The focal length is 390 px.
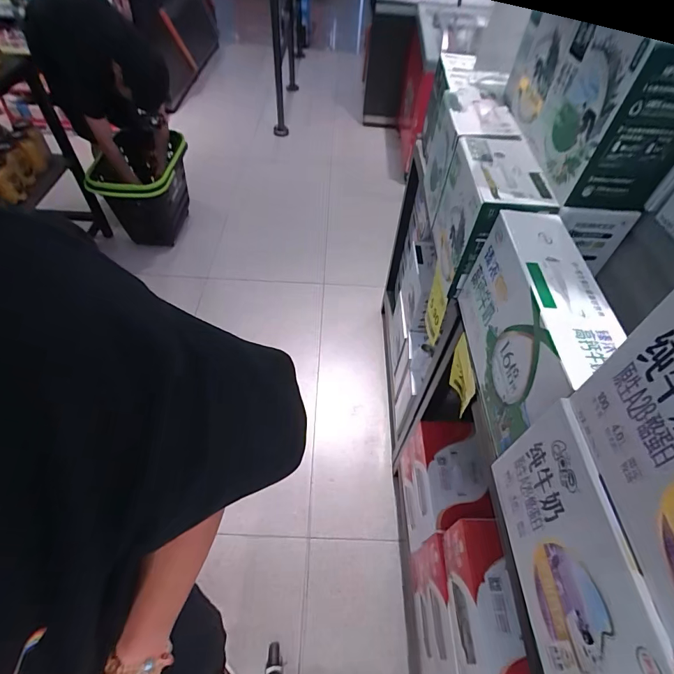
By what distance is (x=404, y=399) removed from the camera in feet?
4.32

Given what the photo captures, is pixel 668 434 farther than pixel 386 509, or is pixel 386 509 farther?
pixel 386 509

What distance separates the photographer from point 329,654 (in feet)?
3.55

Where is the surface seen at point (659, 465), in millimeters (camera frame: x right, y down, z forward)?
(265, 106, 323)

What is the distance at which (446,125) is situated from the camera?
3.350ft

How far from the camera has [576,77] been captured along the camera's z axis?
666mm

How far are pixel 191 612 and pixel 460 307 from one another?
693mm

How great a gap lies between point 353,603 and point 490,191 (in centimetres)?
115.9

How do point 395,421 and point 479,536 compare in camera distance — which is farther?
point 395,421

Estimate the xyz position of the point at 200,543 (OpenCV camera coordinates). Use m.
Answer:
(-0.119, 0.179, 0.342)

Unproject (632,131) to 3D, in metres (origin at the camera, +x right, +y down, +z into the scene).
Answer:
(0.431, -0.300, 0.574)

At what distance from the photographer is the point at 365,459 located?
1446 millimetres

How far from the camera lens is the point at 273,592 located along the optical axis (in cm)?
117.9

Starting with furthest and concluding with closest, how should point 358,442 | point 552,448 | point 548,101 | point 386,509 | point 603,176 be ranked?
1. point 358,442
2. point 386,509
3. point 548,101
4. point 603,176
5. point 552,448

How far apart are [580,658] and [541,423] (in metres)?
0.24

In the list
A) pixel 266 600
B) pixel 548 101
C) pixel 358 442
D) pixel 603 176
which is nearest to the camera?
pixel 603 176

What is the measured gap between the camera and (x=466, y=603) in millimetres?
747

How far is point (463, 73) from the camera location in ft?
3.46

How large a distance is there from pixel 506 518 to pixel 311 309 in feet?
4.48

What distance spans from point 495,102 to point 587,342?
76.8 centimetres

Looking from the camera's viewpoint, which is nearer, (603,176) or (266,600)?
(603,176)

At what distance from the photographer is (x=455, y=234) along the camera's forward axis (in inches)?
31.77

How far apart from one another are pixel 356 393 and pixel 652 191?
46.46 inches
